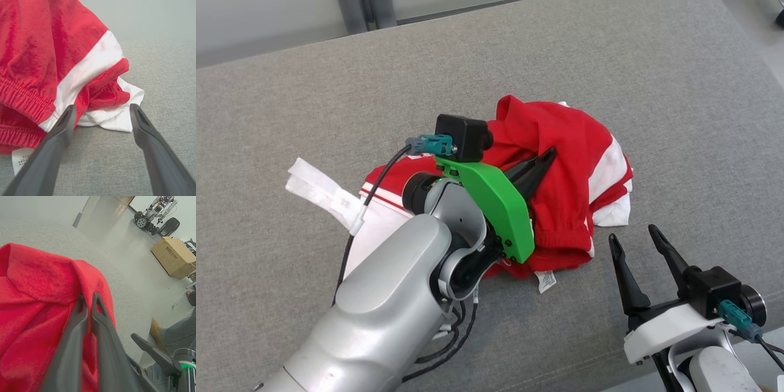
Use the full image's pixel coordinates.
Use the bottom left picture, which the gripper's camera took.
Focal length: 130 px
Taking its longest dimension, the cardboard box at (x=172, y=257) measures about 2.4 ft.
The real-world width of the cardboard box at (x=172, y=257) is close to 1.7 ft.
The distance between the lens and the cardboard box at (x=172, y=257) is 6.7 ft.
